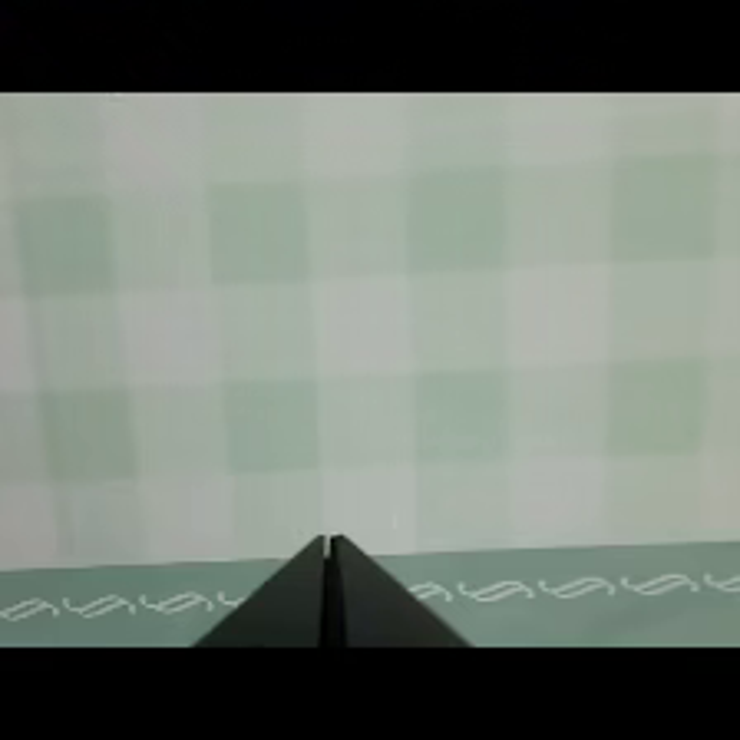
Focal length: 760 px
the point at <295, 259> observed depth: 322mm.
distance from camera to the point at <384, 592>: 155mm.
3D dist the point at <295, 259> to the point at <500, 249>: 87mm.
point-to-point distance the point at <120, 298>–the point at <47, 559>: 127mm.
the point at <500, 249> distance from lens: 319mm.
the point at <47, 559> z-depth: 351mm.
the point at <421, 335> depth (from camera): 326mm.
